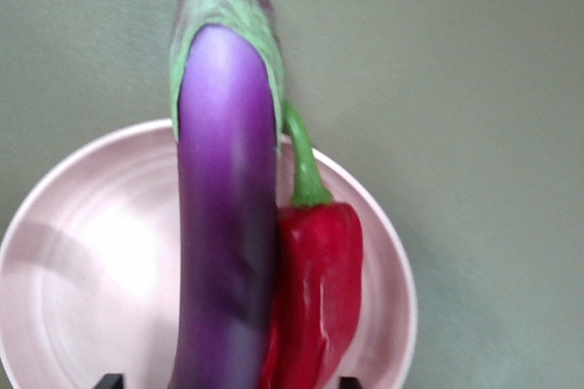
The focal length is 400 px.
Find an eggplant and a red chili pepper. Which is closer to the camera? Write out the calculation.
Eggplant: at (226, 126), depth ≈ 12.6 cm
Red chili pepper: at (320, 239), depth ≈ 15.6 cm
Depths: 12.6 < 15.6
Closer to the camera: eggplant
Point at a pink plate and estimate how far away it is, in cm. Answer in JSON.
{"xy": [86, 288], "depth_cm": 20.4}
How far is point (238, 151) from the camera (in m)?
0.13
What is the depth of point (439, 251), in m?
0.21
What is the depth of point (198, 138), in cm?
12.9
